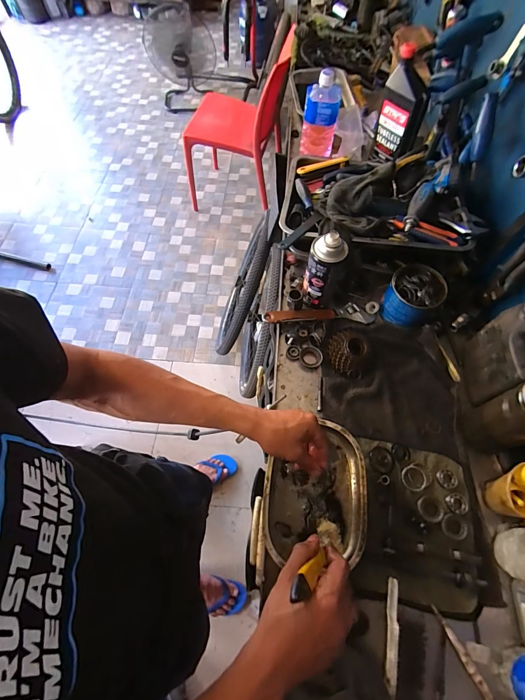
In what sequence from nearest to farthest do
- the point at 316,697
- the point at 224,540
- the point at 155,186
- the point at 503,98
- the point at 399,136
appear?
the point at 316,697 → the point at 503,98 → the point at 399,136 → the point at 224,540 → the point at 155,186

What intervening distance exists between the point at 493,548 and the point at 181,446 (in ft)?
3.622

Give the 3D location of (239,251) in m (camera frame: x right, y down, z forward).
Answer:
(-0.134, -0.580, 1.858)

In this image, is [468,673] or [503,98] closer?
[468,673]

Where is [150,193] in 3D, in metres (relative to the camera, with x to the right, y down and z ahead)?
(-0.720, -1.011, 2.054)

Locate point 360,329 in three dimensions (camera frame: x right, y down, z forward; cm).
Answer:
(20.4, -4.4, 66.2)

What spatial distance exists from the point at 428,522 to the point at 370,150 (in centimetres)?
93.6

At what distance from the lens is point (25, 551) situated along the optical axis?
202 mm

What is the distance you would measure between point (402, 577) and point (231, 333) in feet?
3.283

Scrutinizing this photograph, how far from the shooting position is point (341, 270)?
1.974 ft

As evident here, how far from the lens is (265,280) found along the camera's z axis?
1227 millimetres

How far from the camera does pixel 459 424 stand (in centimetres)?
57.5

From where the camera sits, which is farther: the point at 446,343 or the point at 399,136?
the point at 399,136

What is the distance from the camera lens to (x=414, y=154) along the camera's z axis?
65.2cm

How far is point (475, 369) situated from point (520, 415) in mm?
143

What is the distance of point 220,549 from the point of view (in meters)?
1.213

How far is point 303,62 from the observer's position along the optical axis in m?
1.036

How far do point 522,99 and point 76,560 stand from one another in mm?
946

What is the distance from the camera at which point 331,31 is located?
4.040 ft

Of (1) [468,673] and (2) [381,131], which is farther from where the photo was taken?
(2) [381,131]

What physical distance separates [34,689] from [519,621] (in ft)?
1.949

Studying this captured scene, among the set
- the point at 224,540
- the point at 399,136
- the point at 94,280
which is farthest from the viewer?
the point at 94,280

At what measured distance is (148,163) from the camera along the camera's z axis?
87.37 inches
